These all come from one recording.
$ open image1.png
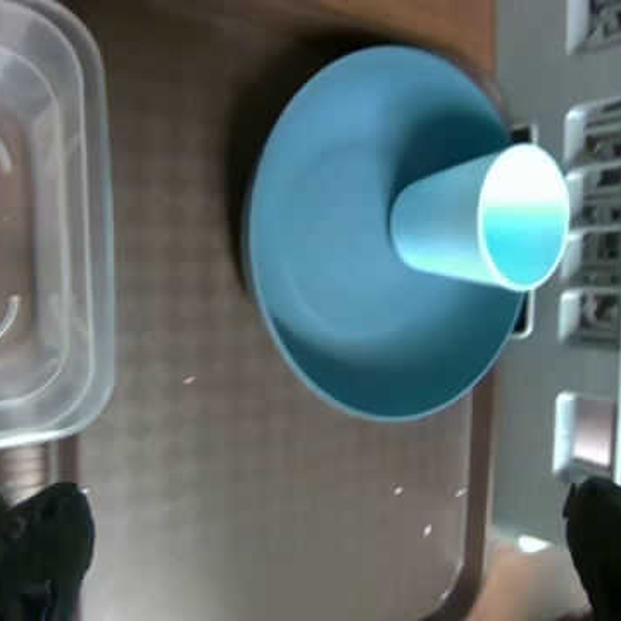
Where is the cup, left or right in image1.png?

right

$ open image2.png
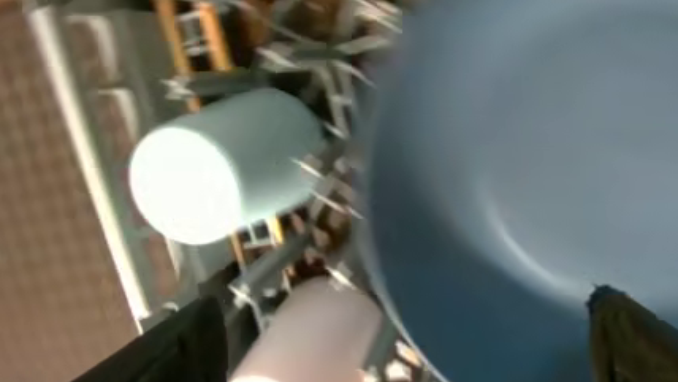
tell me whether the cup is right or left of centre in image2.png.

left

